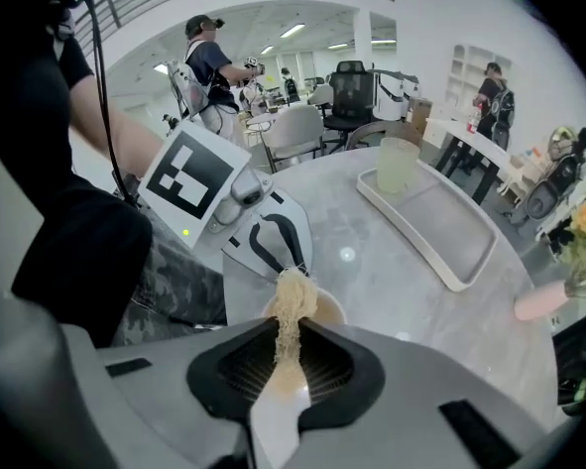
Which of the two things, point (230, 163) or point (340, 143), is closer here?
point (230, 163)

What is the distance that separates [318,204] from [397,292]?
22.9cm

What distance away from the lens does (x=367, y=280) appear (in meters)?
0.219

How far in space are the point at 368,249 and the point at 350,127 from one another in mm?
1723

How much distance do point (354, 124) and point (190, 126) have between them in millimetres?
1919

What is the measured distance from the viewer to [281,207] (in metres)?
0.161

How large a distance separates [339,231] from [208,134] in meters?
0.251

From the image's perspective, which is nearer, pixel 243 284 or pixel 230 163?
pixel 230 163

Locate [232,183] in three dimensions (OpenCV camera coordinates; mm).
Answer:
(-48, -41, 113)

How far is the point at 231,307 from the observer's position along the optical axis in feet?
0.747

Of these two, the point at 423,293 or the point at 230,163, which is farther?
the point at 423,293

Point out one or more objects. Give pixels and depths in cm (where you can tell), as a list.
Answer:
- scrubber [293, 298]: 10.7 cm
- cup [327, 306]

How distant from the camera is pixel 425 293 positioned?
0.184m

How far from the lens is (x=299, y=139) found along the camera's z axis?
3.204ft

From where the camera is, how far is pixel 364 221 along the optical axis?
0.284 meters

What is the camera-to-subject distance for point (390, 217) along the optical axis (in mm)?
266

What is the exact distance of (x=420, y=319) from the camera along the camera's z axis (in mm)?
165

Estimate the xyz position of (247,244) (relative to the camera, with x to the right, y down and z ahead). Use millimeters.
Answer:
(-48, 10, 155)
